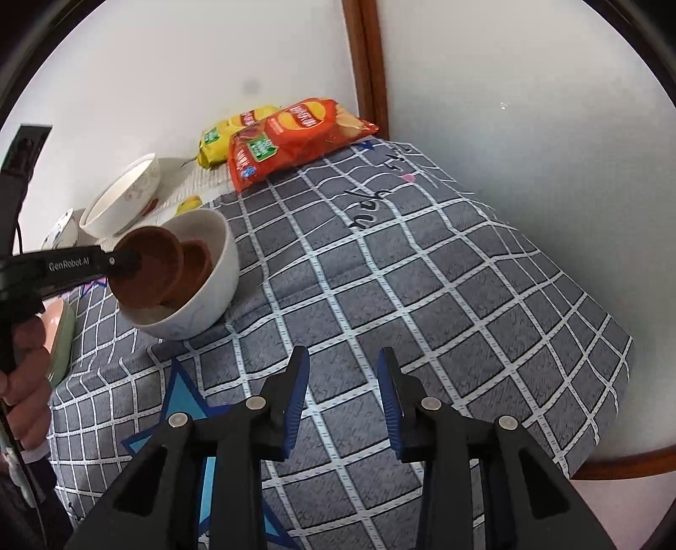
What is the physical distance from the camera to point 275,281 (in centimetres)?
20.2

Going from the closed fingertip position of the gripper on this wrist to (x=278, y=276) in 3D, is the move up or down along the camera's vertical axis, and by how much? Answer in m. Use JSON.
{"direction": "up", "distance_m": 0.046}

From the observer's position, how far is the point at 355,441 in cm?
14.2

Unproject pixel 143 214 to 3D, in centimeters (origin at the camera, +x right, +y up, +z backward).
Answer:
(-34.8, 12.9, -34.2)

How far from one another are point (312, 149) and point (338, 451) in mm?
321

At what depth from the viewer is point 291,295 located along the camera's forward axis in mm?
204

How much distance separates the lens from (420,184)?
0.25 meters

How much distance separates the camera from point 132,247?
6.48 inches

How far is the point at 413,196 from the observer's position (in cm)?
23.4

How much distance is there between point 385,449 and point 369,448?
10mm

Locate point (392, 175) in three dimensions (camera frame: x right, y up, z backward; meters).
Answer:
(0.055, 0.125, -0.268)

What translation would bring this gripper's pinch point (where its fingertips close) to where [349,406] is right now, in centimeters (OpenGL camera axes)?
(0.2, -3.9, -2.6)

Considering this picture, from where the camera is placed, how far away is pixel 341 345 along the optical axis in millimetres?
178

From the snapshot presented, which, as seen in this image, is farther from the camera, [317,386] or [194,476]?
[317,386]

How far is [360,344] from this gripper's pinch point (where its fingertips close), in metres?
0.05

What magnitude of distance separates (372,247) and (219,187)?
0.25 m

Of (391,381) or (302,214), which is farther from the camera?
(302,214)

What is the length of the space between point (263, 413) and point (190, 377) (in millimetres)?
152

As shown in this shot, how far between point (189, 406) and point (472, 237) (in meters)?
0.28

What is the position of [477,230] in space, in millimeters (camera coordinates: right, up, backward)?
(123, 53, -213)

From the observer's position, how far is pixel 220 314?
0.614 feet

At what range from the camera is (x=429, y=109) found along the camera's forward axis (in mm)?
361

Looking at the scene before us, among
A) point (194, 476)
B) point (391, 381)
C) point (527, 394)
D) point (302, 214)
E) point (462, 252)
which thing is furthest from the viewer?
point (302, 214)

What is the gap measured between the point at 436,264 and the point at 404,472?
157 mm

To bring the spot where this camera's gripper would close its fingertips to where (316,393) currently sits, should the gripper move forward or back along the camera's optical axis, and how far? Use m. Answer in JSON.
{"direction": "forward", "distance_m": 0.032}

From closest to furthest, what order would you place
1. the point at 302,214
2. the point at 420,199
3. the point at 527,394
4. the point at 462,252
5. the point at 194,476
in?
the point at 194,476
the point at 527,394
the point at 462,252
the point at 420,199
the point at 302,214

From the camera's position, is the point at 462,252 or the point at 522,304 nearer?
the point at 522,304
